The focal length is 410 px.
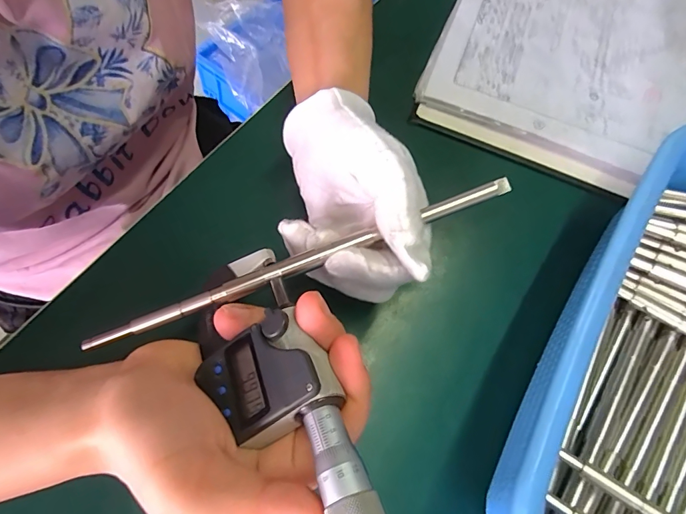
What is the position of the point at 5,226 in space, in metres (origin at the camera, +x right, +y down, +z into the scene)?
(-0.213, -0.019, 0.244)

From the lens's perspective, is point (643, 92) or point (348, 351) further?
point (643, 92)

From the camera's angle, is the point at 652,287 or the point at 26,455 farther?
the point at 652,287

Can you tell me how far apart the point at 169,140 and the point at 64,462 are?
284 millimetres

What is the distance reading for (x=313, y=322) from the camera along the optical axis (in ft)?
0.545

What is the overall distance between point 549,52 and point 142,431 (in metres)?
0.387

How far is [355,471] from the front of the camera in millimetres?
137

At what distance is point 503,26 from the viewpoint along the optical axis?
35.1 centimetres

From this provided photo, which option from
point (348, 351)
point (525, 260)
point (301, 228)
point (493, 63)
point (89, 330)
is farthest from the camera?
point (493, 63)

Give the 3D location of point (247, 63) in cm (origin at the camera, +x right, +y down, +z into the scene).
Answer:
(-18.9, -38.1, 79.8)

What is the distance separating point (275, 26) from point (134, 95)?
2.422 feet

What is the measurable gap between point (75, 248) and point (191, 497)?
294 millimetres

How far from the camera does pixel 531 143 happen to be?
0.314 meters

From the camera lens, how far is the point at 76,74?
226mm

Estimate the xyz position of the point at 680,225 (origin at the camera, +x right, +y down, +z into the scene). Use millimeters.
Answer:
(196, -18, 255)

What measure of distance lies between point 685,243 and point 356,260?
0.201m

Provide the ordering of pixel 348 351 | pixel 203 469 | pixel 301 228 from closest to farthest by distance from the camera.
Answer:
pixel 203 469 < pixel 348 351 < pixel 301 228

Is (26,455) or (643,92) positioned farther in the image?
(643,92)

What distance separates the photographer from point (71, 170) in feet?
0.802

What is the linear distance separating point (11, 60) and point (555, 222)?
1.096 ft

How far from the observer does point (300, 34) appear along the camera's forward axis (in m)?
0.281

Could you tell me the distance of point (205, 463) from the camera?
13.5 cm

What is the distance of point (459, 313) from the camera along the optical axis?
0.904 feet
